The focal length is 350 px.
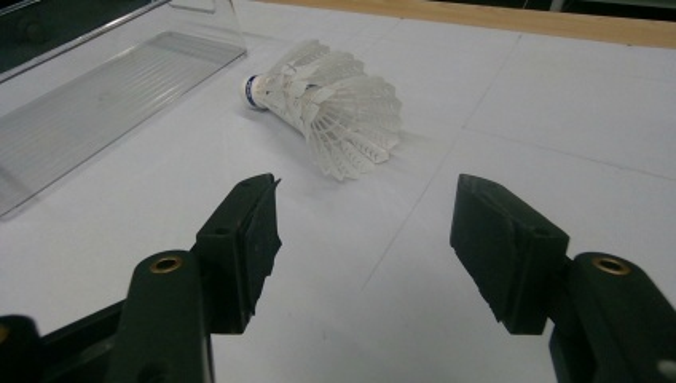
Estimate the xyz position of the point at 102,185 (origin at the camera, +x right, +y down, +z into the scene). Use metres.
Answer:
(-0.166, -0.005, 0.244)

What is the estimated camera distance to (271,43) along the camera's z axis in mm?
366

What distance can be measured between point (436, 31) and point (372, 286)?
27.9 centimetres

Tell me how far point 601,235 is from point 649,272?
0.023 m

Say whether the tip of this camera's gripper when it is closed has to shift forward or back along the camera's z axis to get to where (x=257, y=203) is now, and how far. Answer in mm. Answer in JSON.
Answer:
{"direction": "back", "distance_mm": 25}

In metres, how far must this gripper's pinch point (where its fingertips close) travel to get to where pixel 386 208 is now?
0.088

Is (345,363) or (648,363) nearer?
(648,363)

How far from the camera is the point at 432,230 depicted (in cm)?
18.4

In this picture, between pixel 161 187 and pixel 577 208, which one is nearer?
pixel 577 208

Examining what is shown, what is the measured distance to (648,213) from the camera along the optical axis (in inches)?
6.89

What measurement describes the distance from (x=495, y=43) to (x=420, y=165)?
0.173 metres

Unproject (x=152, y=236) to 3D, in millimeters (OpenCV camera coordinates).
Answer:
(-110, 27, 206)

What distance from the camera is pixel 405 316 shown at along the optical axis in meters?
0.155

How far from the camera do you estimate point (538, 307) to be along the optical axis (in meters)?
0.075

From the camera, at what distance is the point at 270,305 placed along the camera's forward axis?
167 millimetres

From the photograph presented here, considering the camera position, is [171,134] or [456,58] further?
[456,58]

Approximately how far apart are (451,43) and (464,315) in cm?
25.7

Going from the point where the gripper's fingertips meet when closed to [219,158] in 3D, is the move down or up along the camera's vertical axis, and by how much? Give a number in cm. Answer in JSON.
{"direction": "up", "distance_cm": 3.2}

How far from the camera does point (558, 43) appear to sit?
29.4 centimetres

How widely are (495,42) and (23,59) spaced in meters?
0.356

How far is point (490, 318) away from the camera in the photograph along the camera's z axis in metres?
0.150

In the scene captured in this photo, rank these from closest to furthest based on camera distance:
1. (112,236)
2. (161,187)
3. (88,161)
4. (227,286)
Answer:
(227,286)
(112,236)
(161,187)
(88,161)

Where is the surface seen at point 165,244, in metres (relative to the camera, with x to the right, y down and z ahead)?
(-0.100, 0.030, 0.201)

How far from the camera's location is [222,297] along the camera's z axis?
7.5 cm

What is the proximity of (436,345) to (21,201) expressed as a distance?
28.9 cm

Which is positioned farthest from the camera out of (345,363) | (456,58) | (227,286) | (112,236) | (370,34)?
(370,34)

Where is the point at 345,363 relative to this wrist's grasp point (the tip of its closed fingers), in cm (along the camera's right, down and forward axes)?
(-0.5, 6.3, 3.3)
